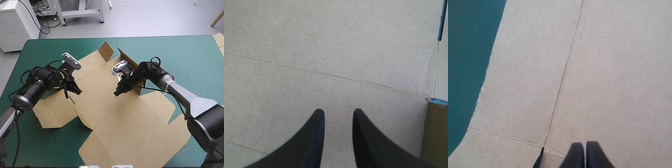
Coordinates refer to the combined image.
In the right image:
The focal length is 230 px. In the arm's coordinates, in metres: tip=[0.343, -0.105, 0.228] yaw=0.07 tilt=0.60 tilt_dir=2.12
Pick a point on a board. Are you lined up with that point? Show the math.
Board: pixel (635, 82)
Spot straight below the gripper: (624, 146)
Offset right in the image ≈ 0.017 m
Offset up in the image ≈ 0.073 m
Image right, in the arm's axes = (cos(yaw), sin(yaw)) = (cos(0.07), sin(0.07)) = (0.998, 0.070)
Image up, in the arm's axes = (-sin(yaw), cos(yaw)) = (-0.070, 0.998)
Move = offset right × image right + offset up × image up = 0.017 × (0.998, 0.070) + 0.073 × (-0.070, 0.998) = (0.012, 0.074) m
Target = tip + move = (0.343, -0.105) + (0.012, 0.074) = (0.355, -0.031) m
Distance to move = √(0.012² + 0.074²) = 0.075 m
Lined up (within 0.02 m)? 0.075 ≥ 0.02, so no
